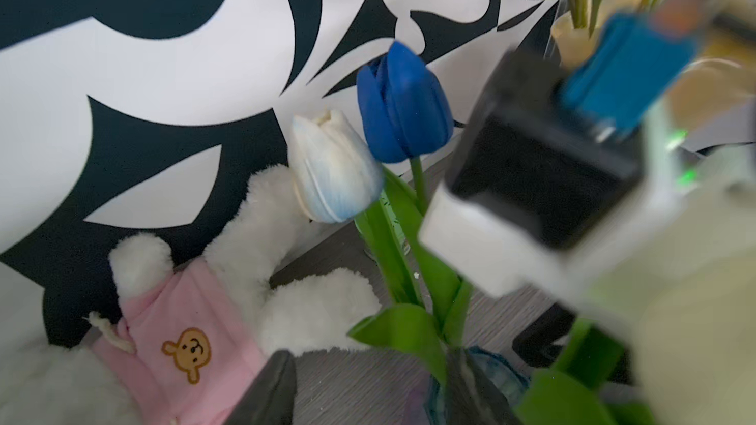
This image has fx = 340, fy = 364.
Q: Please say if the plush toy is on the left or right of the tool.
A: left
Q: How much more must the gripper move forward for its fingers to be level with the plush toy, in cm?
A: 8.2
